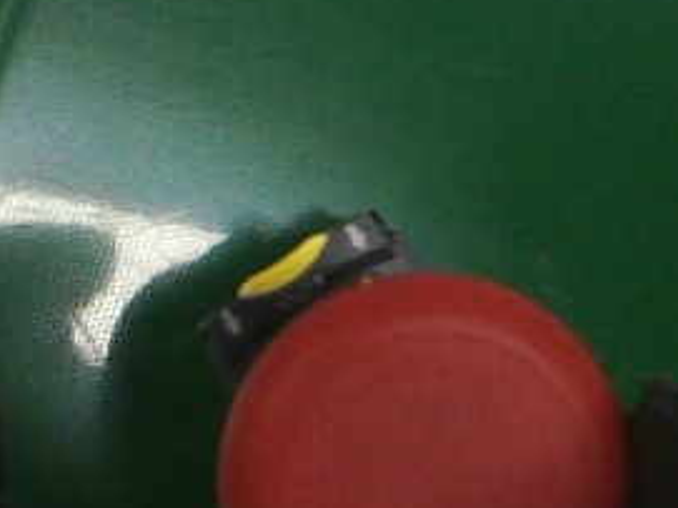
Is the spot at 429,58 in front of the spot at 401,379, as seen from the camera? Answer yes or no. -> No.
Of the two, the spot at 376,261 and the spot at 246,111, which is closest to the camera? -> The spot at 376,261.
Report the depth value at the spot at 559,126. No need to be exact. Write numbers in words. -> Twenty centimetres.
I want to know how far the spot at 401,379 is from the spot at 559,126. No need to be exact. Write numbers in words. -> Nine centimetres.
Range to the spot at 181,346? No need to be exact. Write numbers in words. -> Eighteen centimetres.
